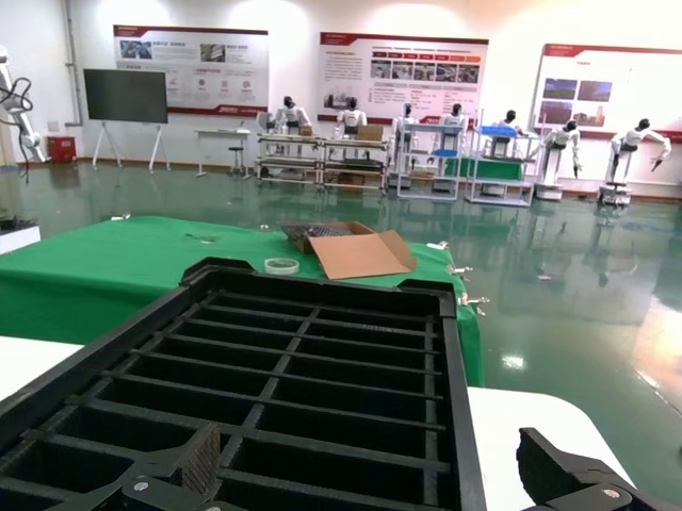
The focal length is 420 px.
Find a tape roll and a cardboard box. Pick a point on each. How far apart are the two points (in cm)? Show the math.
Tape roll: pixel (280, 266), depth ≈ 108.8 cm
Cardboard box: pixel (363, 254), depth ≈ 109.6 cm
Difference across the image ≈ 21.8 cm
Depth difference = 109.6 − 108.8 = 0.8 cm
Straight-line distance = √(difference across the image² + depth difference²) = √(21.8² + 0.8²) = 21.8 cm
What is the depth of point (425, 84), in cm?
620.3
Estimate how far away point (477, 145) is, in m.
5.70
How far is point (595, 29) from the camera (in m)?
5.70
